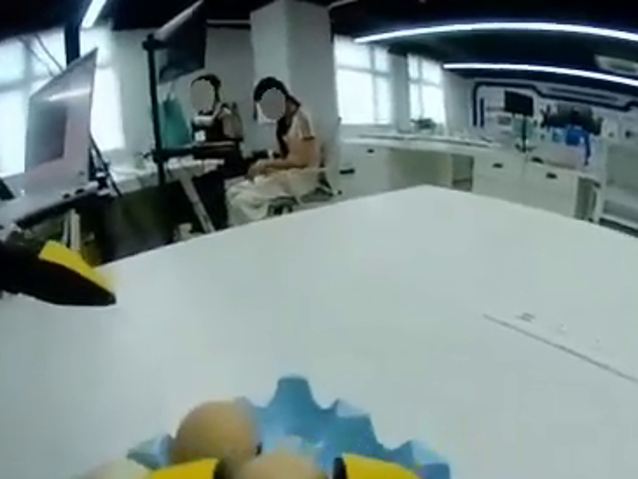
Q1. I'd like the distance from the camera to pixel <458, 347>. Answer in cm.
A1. 28cm

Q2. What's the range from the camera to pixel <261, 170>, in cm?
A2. 222cm

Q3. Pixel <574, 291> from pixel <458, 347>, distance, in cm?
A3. 22cm

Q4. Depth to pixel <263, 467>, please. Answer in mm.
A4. 97mm

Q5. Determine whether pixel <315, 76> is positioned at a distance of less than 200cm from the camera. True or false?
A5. False

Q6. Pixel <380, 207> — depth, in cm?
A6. 76cm

